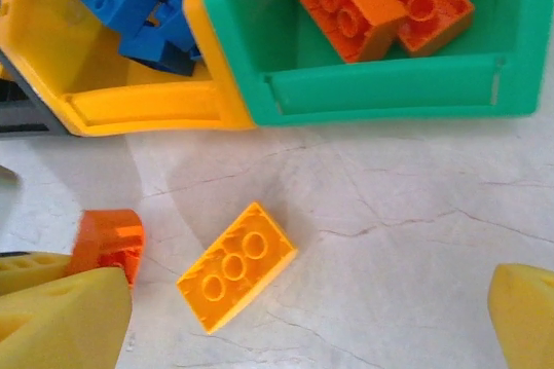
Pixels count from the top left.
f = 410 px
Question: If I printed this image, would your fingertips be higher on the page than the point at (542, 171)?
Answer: No

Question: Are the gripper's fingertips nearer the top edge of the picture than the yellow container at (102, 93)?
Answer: No

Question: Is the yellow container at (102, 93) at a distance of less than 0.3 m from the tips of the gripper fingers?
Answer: Yes

